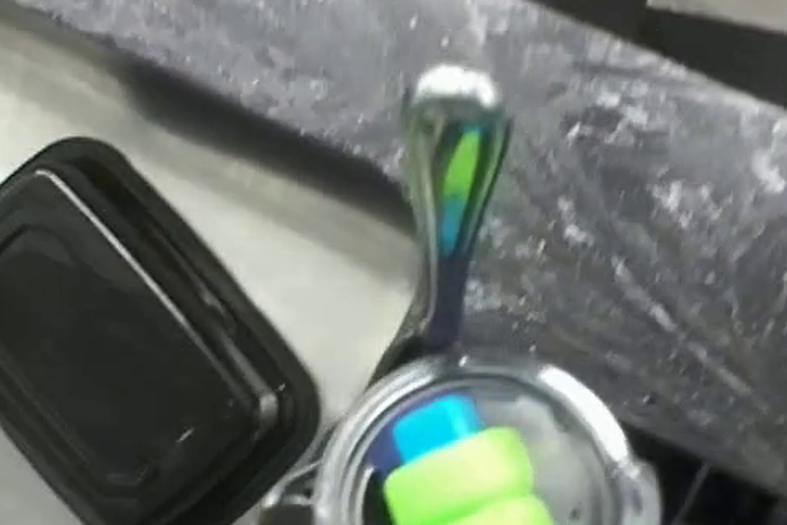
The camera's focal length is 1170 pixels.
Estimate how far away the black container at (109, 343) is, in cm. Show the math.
True span ≈ 15.2 cm
Edges: (15, 441), (220, 265)
Span in the image = sqrt((220 - 15)^2 + (441 - 265)^2) = 270 px
Depth = focal length * true span / span in the image = 1170 * 15.2 / 270 = 65.9 cm
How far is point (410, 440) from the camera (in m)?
0.300
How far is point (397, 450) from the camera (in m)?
0.307
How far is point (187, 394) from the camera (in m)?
0.630
